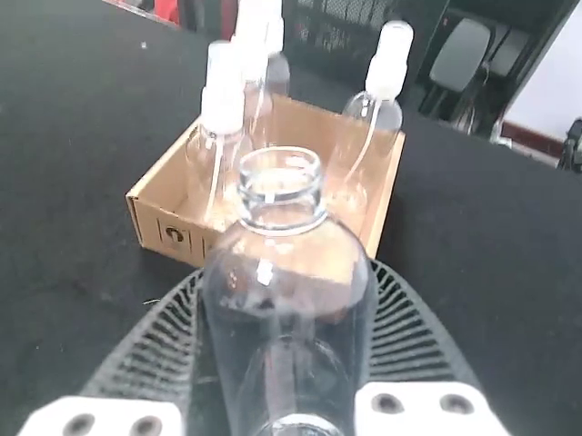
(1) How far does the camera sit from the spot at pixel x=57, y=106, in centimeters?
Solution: 38.3 centimeters
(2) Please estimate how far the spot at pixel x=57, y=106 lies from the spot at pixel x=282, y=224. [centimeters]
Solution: 37.0 centimeters
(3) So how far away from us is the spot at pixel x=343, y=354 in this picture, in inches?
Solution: 4.0 inches
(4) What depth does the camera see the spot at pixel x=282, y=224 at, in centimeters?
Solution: 9.7 centimeters
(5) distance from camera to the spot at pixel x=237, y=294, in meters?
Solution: 0.101 meters
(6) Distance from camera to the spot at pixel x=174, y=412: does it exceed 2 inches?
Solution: yes
